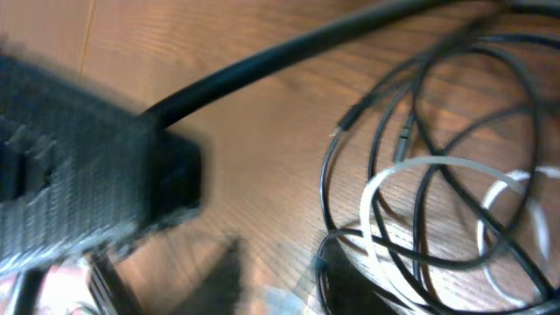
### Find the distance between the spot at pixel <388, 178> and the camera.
About 21cm.

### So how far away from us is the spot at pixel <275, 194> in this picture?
About 28cm.

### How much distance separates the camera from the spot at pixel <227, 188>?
About 33cm.

